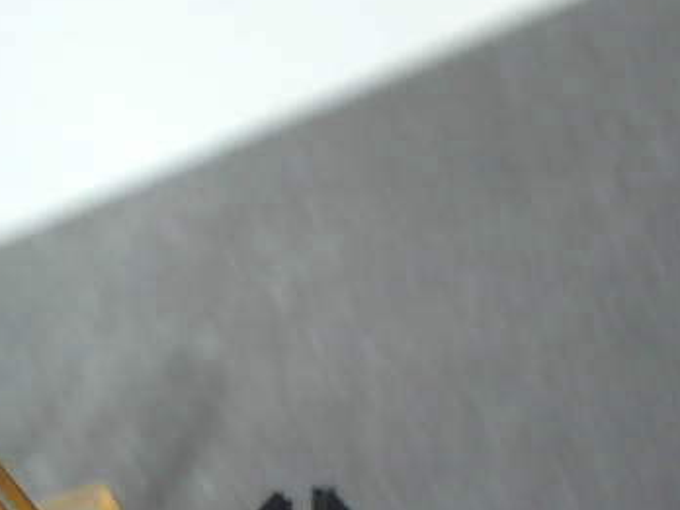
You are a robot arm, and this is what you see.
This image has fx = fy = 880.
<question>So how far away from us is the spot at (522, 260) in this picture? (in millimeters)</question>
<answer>The depth of the spot at (522, 260) is 427 mm.</answer>
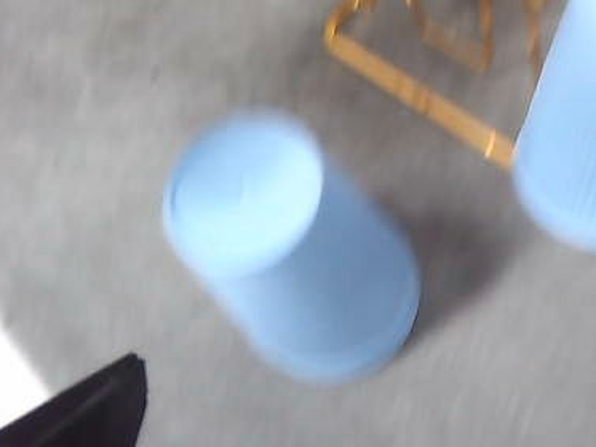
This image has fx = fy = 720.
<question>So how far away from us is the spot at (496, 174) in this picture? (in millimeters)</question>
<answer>The depth of the spot at (496, 174) is 355 mm.</answer>
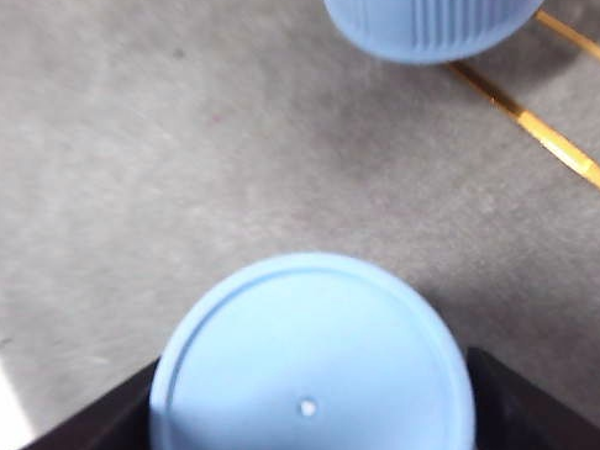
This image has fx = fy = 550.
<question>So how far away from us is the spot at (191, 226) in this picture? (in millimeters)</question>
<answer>The depth of the spot at (191, 226) is 249 mm.</answer>
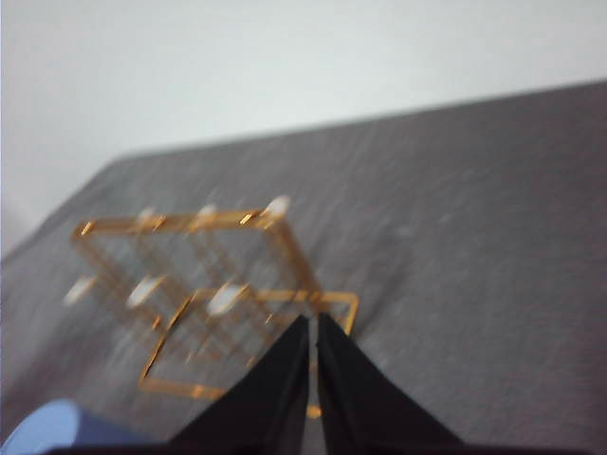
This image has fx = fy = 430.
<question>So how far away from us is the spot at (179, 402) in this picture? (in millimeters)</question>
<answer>The depth of the spot at (179, 402) is 432 mm.</answer>
